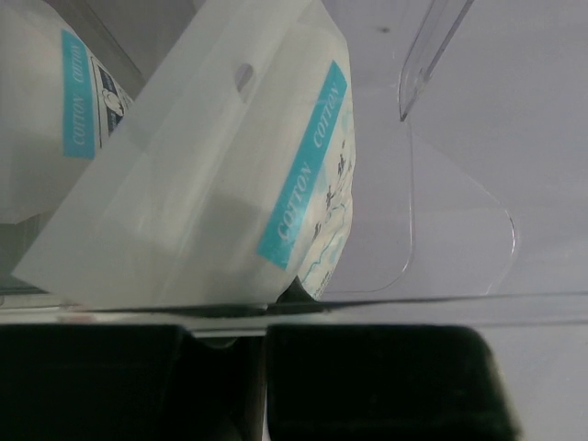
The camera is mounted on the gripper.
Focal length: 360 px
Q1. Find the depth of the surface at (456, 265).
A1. 38.5 cm

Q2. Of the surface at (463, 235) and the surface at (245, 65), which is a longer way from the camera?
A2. the surface at (463, 235)

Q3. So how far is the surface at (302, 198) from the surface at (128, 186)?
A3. 4.5 cm

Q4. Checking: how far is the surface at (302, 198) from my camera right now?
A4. 10.2 cm

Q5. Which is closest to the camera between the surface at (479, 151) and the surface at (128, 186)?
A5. the surface at (128, 186)

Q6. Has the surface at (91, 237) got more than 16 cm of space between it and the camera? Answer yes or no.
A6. no

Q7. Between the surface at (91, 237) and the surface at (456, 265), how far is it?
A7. 38.3 cm

